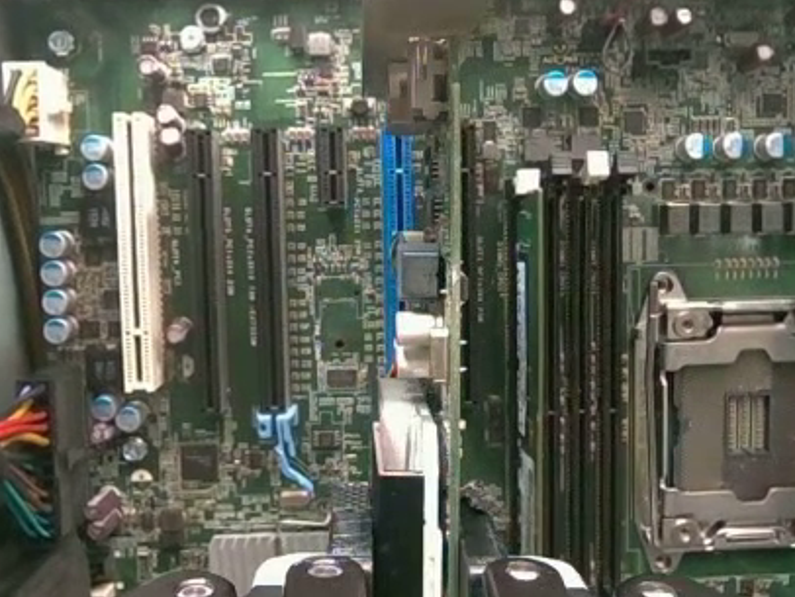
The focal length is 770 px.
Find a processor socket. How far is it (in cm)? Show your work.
Pixel: (748, 388)
Edge pixels: (745, 300), (745, 549)
Size in pixels = 549 - 300 = 249 px
Physical size ~ 8.4 cm
Distance = focal length * physical size / size in pixels = 770 * 8.4 / 249 = 26.0 cm
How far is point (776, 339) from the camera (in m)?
0.250
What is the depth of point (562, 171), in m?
0.231
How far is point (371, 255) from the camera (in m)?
0.250
